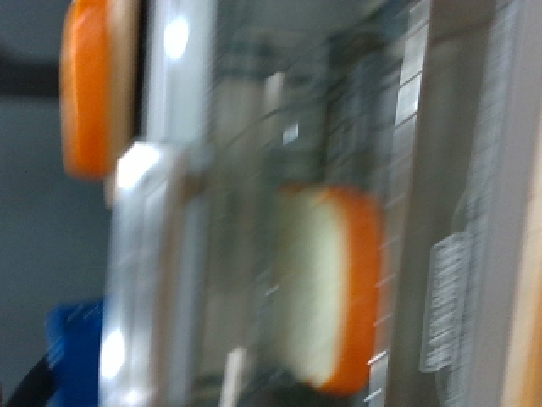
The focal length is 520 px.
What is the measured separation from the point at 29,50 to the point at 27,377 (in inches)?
15.06

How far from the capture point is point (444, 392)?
0.267m

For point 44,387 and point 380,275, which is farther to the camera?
point 44,387

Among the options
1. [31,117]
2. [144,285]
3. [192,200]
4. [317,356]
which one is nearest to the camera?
[144,285]

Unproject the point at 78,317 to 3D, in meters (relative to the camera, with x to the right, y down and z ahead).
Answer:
(-0.124, 0.071, 0.322)

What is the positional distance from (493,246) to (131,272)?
0.558 ft

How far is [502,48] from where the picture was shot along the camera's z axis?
0.772 ft

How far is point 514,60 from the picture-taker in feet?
0.775

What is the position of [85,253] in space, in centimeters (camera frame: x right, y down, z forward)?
(-22.4, 5.9, 60.1)

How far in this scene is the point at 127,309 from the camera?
18.8cm

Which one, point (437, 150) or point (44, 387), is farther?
point (44, 387)

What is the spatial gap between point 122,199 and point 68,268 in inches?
18.27

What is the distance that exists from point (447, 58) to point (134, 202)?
15.3 cm

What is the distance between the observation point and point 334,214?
0.842 feet

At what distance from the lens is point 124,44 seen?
0.266 metres

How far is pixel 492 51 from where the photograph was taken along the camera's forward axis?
23.6 centimetres

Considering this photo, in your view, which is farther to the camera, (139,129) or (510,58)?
(139,129)

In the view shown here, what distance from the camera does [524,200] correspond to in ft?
0.811

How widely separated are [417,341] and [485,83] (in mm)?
126

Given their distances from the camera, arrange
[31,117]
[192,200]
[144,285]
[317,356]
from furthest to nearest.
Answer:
[31,117]
[317,356]
[192,200]
[144,285]

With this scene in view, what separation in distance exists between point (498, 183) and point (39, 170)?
19.15 inches

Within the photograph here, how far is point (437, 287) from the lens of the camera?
25.3 cm

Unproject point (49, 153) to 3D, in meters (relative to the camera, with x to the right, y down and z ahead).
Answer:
(-0.249, -0.053, 0.566)
